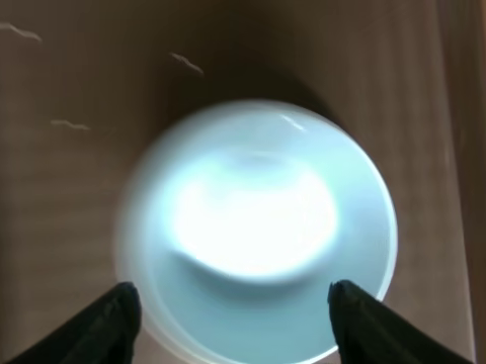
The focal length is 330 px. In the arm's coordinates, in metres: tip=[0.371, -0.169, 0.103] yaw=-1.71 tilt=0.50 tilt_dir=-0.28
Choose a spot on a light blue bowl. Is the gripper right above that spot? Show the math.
Light blue bowl: pixel (256, 220)
Going straight down, the gripper lands at: (216, 243)
Offset right in the image ~ 0.024 m
Offset up in the image ~ 0.015 m
Image right, in the arm's axes = (cos(yaw), sin(yaw)) = (cos(-1.71), sin(-1.71)) = (-0.139, -0.990)
Image up, in the arm's axes = (-sin(yaw), cos(yaw)) = (0.990, -0.139)
Move = offset right * image right + offset up * image up = 0.024 * (-0.139, -0.990) + 0.015 * (0.990, -0.139) = (0.012, -0.026) m
Goal = tip + move = (0.371, -0.169) + (0.012, -0.026) = (0.383, -0.195) m
Distance to move = sqrt(0.012**2 + (-0.026)**2) = 0.029 m
Lined up (within 0.02 m)? 0.029 >= 0.02, so no
